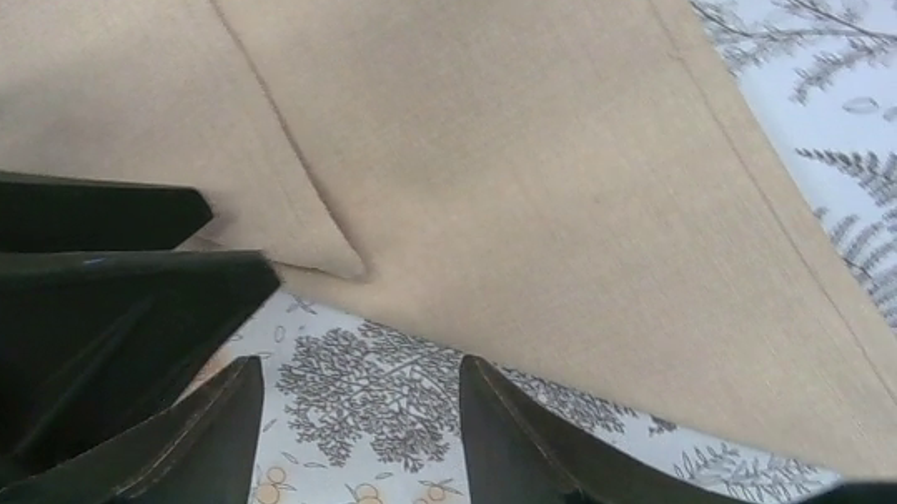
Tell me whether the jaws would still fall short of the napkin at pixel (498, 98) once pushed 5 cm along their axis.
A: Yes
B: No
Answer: A
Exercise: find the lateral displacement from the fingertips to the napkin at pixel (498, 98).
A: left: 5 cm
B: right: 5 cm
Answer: B
